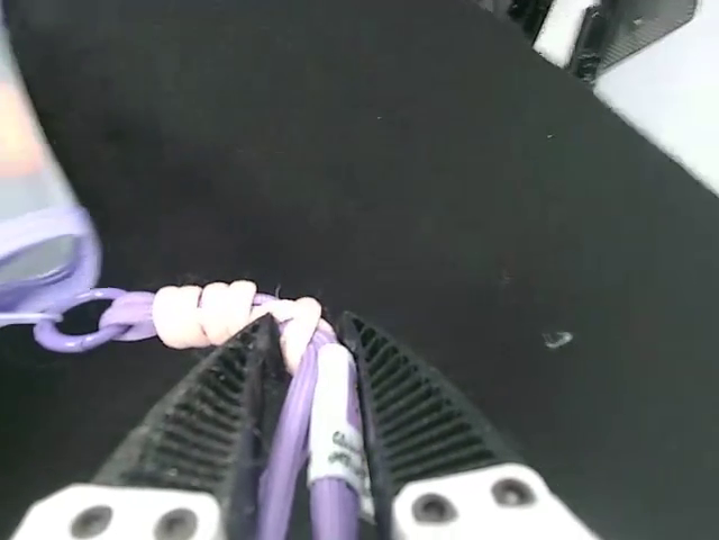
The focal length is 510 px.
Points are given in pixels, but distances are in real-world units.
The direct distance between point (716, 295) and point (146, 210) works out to 40 centimetres.
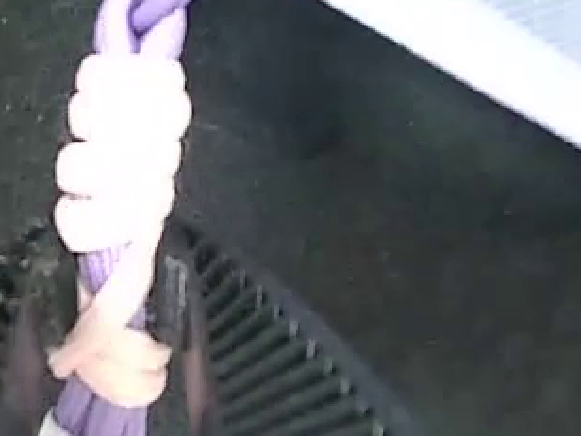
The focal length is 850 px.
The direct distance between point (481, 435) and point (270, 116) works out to 10 centimetres.
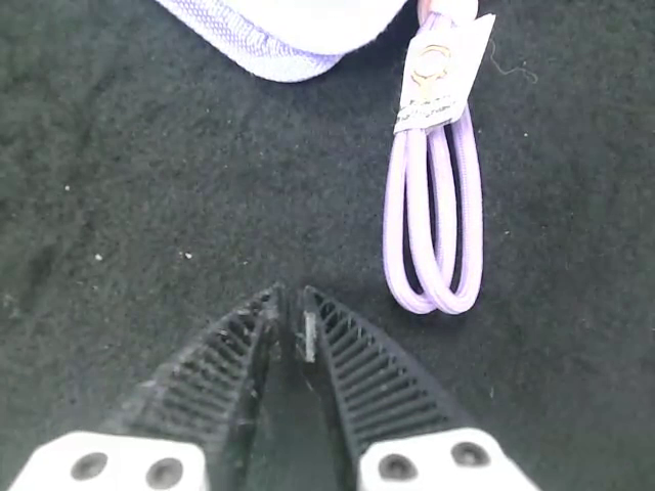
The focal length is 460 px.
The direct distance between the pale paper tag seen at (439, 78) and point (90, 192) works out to 11 centimetres.
